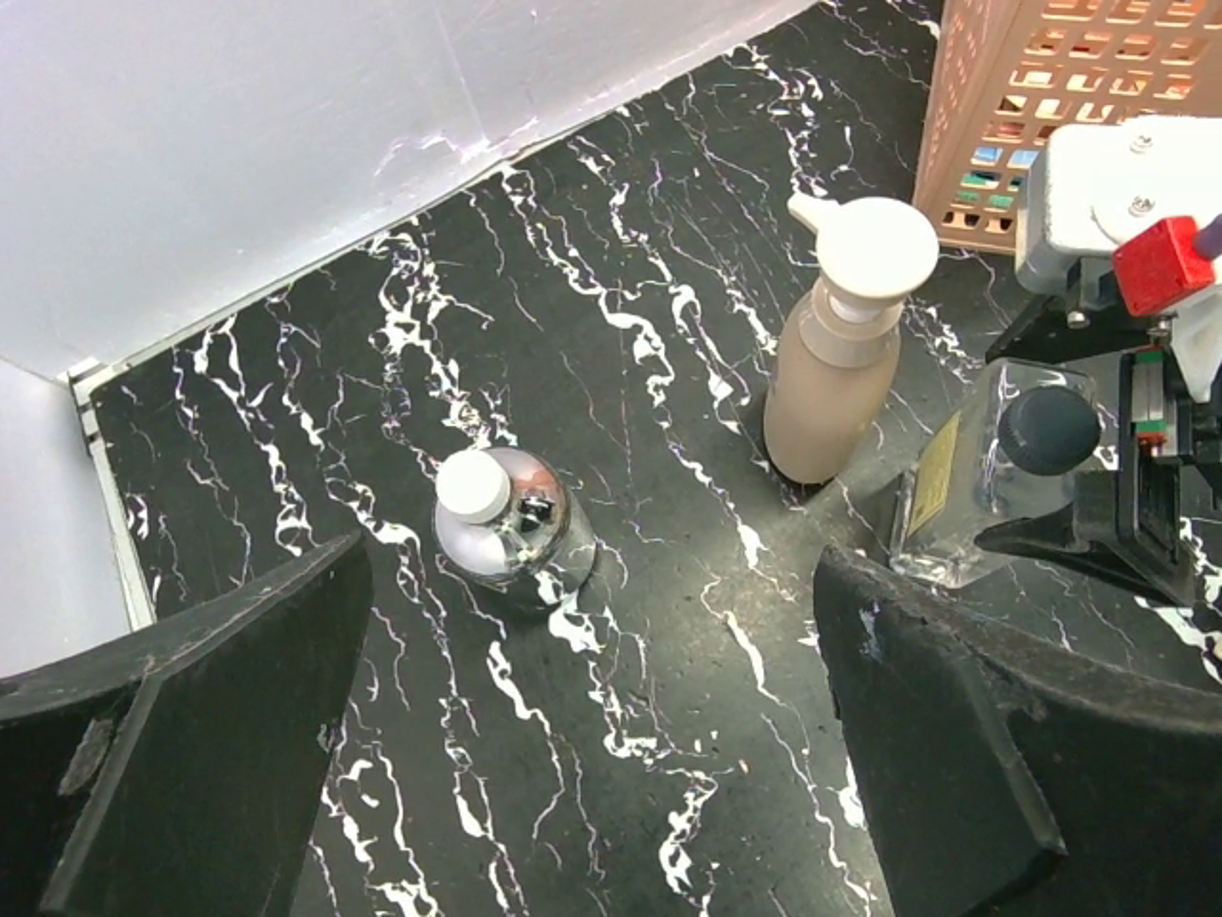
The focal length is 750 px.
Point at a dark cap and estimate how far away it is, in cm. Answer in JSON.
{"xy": [1051, 425], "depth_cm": 29.7}
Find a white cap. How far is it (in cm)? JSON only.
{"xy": [472, 482], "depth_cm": 33.8}
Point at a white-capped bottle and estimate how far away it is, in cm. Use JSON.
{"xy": [510, 526], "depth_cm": 36.4}
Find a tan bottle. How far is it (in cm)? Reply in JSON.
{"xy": [875, 247], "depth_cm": 30.4}
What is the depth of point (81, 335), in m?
0.57
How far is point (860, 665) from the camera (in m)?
0.12
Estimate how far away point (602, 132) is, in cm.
59.7
